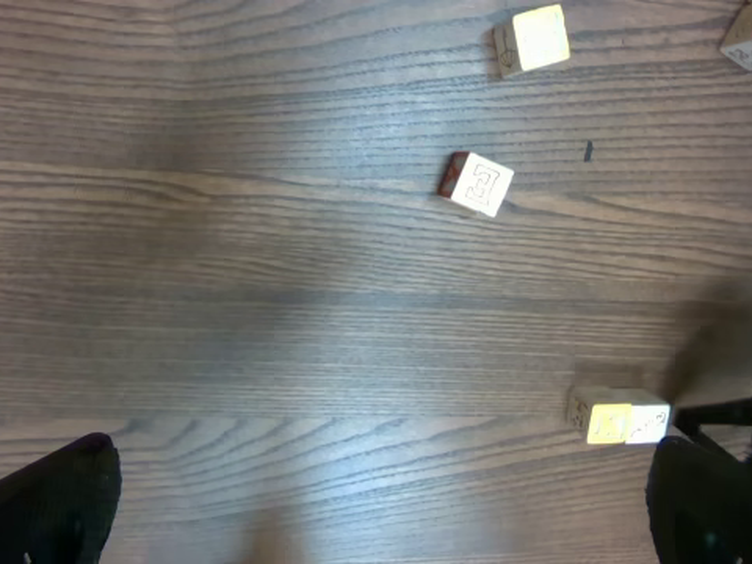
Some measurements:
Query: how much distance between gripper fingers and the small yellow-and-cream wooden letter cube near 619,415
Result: The small yellow-and-cream wooden letter cube near 619,415 is 0.314 m away.
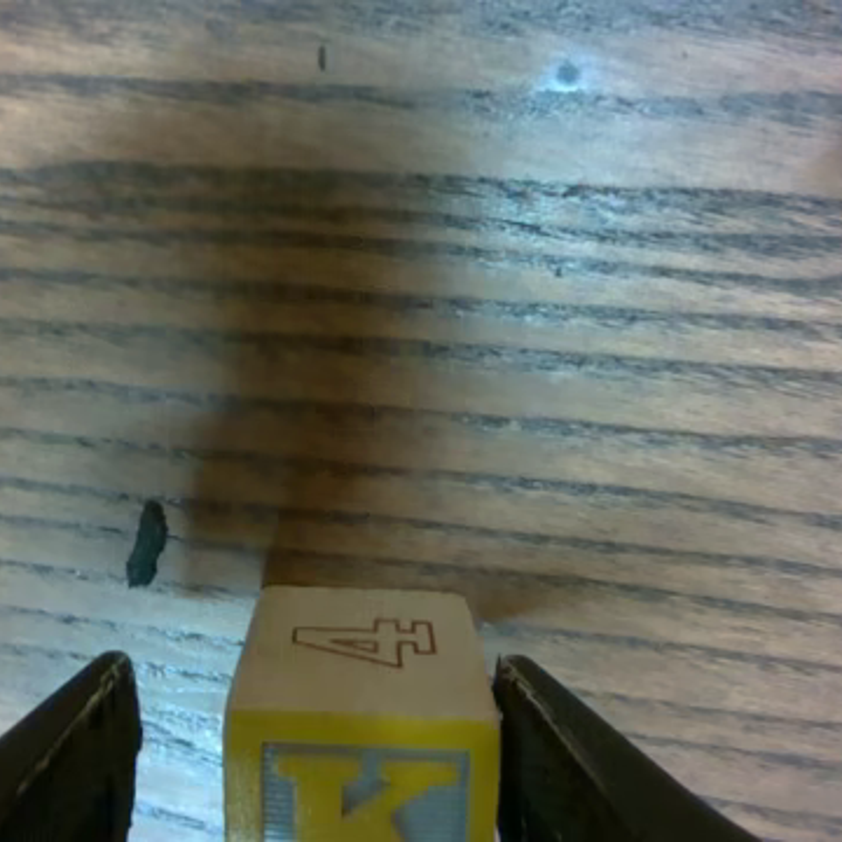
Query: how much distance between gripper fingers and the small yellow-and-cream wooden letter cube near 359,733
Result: The small yellow-and-cream wooden letter cube near 359,733 is 0.016 m away.
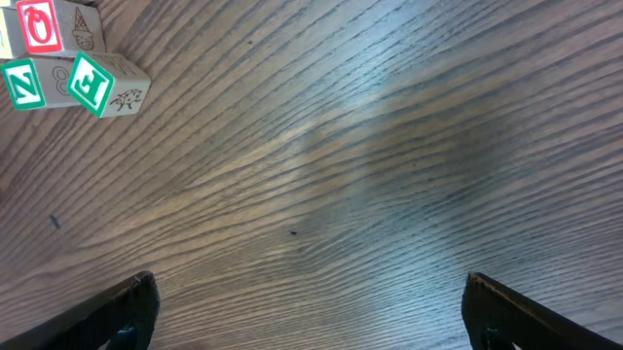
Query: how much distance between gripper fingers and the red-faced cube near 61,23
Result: The red-faced cube near 61,23 is 0.212 m away.
